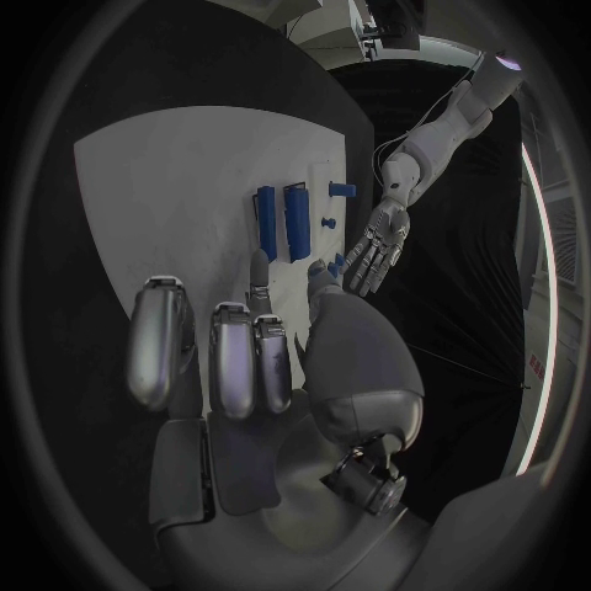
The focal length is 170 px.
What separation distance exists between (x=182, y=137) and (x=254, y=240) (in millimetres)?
107

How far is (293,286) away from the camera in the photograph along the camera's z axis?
0.256 m

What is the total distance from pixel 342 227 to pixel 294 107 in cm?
24.5

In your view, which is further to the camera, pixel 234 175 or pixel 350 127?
pixel 350 127

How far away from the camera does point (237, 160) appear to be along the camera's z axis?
13.3 cm

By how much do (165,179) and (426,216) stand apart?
3.199 feet

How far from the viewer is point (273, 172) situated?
17.2 centimetres

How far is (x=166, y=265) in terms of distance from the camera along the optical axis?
10.6 centimetres

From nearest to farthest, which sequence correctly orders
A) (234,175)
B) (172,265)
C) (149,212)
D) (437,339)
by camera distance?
(149,212) < (172,265) < (234,175) < (437,339)

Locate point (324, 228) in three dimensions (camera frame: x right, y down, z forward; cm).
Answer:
(6.1, -9.8, 29.5)

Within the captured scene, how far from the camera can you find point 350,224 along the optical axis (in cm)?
42.1

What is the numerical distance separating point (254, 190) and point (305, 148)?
115 mm

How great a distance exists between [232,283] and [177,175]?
0.316 feet

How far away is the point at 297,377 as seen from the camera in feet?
1.129

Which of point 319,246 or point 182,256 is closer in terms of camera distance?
point 182,256

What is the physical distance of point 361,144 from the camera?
403 mm

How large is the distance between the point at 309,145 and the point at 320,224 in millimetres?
109

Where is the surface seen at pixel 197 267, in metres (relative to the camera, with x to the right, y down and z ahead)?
(-0.080, -0.018, 0.128)

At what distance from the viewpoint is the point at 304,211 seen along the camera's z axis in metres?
0.176

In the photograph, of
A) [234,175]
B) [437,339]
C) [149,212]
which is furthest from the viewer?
[437,339]

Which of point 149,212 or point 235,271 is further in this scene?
point 235,271

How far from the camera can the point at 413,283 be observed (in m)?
0.757

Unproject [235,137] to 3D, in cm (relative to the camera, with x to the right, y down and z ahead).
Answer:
(-5.2, -11.8, 12.4)
